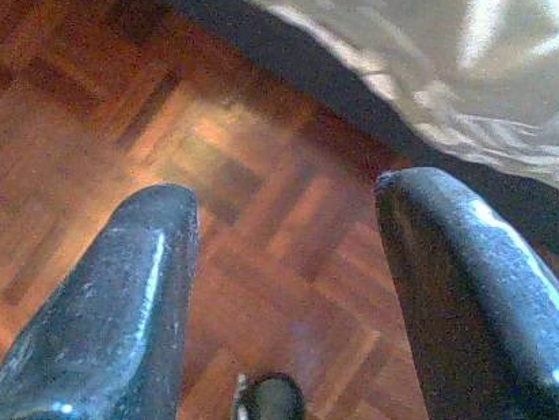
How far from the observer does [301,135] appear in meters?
0.699

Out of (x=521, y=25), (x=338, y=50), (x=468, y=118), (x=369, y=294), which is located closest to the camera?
(x=521, y=25)

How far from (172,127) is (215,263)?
0.613ft

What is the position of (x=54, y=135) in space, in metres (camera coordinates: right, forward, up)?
(-0.305, 0.723, 0.102)

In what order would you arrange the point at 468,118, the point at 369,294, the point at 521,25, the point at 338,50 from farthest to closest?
the point at 369,294
the point at 338,50
the point at 468,118
the point at 521,25

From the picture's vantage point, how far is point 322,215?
0.698 m

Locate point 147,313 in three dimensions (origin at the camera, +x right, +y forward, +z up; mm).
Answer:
(-15, 62, -11)

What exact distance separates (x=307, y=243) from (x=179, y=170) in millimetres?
192

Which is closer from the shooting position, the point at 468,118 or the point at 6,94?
the point at 468,118

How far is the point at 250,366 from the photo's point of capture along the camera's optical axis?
70.4 cm

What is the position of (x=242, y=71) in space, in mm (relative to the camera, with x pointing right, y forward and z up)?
(-51, 704, 184)

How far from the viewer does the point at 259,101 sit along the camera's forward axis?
0.702 meters

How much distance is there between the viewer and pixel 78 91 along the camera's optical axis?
28.41 inches

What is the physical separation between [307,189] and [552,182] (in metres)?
0.348

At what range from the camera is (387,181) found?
10.2 cm

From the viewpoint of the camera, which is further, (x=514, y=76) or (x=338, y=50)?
(x=338, y=50)

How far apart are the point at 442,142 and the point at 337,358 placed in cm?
38.8

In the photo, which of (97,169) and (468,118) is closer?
(468,118)

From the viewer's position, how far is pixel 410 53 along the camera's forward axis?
0.359 m

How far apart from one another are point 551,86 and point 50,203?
0.629 m

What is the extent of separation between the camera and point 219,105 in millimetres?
706

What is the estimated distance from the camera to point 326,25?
40.5 cm

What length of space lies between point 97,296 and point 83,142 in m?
0.708
